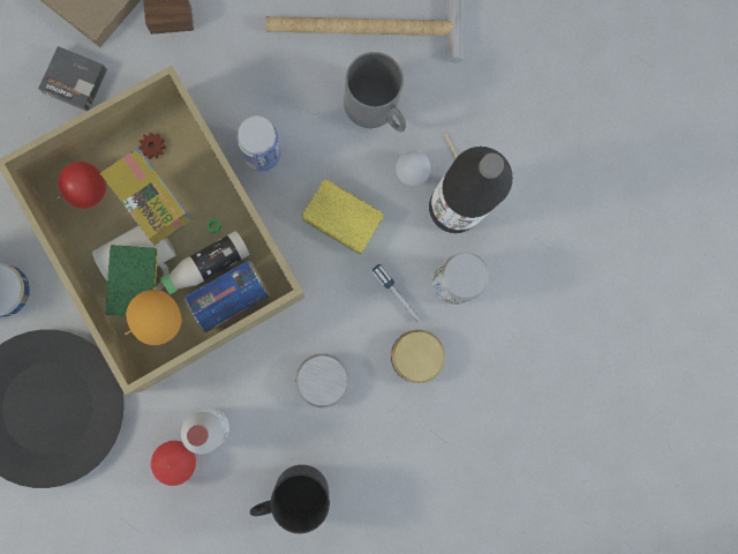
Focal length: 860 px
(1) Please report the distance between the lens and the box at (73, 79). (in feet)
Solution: 4.5 ft.
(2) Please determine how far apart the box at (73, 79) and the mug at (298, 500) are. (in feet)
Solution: 2.5 ft.
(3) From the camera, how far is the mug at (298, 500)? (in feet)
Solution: 4.5 ft.
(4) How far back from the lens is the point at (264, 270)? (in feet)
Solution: 4.6 ft.
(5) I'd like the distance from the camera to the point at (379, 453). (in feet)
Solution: 4.5 ft.
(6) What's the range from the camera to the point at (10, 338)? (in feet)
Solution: 4.4 ft.
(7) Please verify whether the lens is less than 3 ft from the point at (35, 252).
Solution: No.
